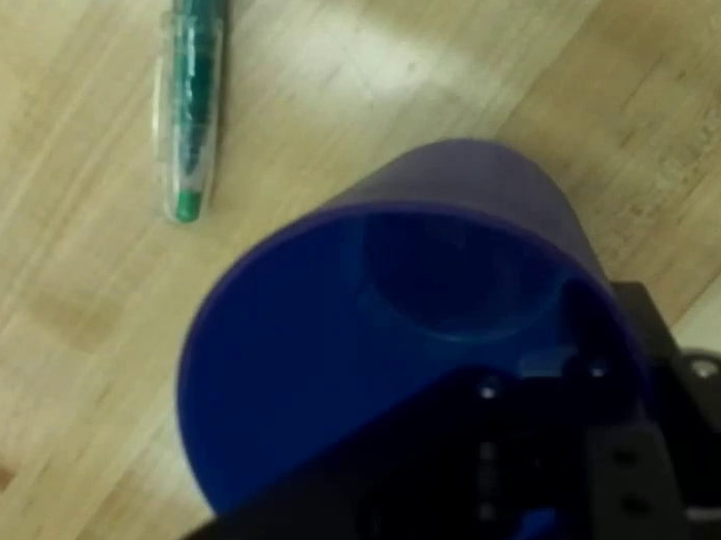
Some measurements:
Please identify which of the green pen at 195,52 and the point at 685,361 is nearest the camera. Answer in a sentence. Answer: The closer one is the point at 685,361.
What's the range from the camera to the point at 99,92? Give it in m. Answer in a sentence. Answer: The depth is 0.222 m.
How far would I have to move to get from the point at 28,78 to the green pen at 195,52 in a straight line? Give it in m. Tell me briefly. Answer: About 0.052 m, straight-line.
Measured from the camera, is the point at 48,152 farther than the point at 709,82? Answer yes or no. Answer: yes
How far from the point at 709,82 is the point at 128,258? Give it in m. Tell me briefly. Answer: About 0.175 m, straight-line.
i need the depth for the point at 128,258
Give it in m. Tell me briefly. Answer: Close to 0.236 m.
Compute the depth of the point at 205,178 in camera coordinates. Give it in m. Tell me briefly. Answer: Roughly 0.217 m from the viewpoint.
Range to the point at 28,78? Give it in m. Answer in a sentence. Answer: It's 0.224 m away.
